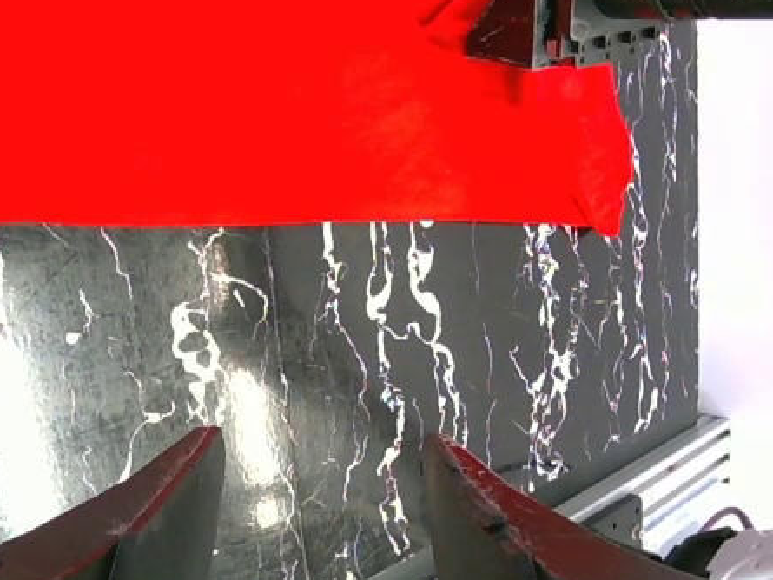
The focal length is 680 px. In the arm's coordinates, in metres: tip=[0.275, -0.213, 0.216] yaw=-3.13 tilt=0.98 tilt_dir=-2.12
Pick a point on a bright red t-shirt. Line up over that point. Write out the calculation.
Bright red t-shirt: at (157, 75)
Going straight down, the gripper lands at: (48, 365)
Offset right in the image ≈ 0.050 m
Offset up in the image ≈ 0.137 m
Image right, in the arm's axes = (cos(yaw), sin(yaw)) = (cos(-3.13), sin(-3.13)) = (-1.000, -0.012)
Image up, in the arm's axes = (-sin(yaw), cos(yaw)) = (0.012, -1.000)
Move = offset right · image right + offset up · image up = 0.050 · (-1.000, -0.012) + 0.137 · (0.012, -1.000) = (-0.048, -0.138) m
Target = tip + move = (0.275, -0.213) + (-0.048, -0.138) = (0.227, -0.351) m
Length of the move = √((-0.048)² + (-0.138)²) = 0.146 m
Lined up before moving (within 0.02 m)? 0.146 ≥ 0.02, so no
